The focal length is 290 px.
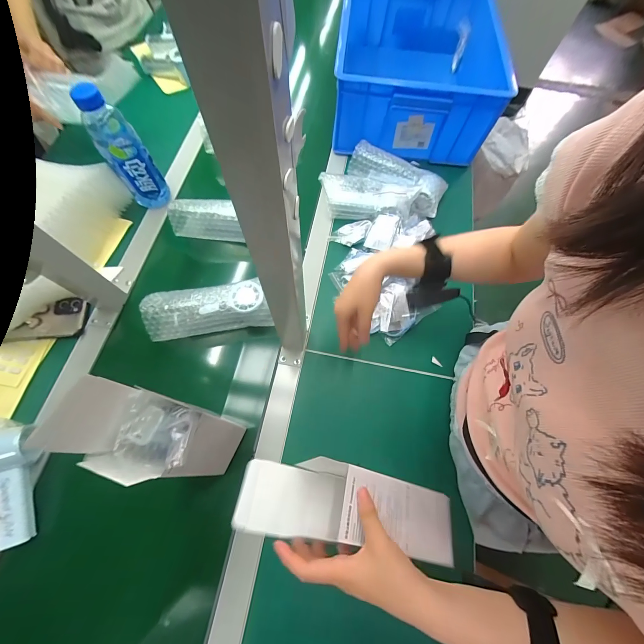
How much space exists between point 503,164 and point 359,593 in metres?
1.007

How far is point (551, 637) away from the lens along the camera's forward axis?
242 mm

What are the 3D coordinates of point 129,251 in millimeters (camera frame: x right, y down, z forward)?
(-379, -139, 575)

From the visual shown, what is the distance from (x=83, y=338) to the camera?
50.8 cm

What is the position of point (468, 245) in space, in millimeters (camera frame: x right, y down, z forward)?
(190, -99, 375)

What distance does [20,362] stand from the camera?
0.482 meters

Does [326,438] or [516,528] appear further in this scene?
[326,438]

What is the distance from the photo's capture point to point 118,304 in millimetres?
518

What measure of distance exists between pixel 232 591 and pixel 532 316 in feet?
1.871

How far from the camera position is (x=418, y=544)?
324 millimetres

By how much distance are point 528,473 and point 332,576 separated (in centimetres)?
19.7

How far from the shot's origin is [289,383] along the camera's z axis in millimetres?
508

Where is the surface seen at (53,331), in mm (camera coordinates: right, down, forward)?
(-455, 16, 494)

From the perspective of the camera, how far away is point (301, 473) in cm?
35.8

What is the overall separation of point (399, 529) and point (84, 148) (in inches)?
34.54

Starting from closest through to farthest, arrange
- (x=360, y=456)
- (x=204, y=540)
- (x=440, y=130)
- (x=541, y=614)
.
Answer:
(x=541, y=614) < (x=360, y=456) < (x=440, y=130) < (x=204, y=540)

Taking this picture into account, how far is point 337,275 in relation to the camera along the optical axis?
559 millimetres

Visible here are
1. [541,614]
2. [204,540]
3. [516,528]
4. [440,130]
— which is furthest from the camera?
[204,540]

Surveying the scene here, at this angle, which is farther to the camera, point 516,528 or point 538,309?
point 516,528

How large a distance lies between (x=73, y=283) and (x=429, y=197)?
2.116 ft

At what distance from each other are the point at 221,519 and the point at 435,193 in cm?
96.1

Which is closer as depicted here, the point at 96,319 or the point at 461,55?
the point at 96,319

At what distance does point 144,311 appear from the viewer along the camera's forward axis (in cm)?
44.9
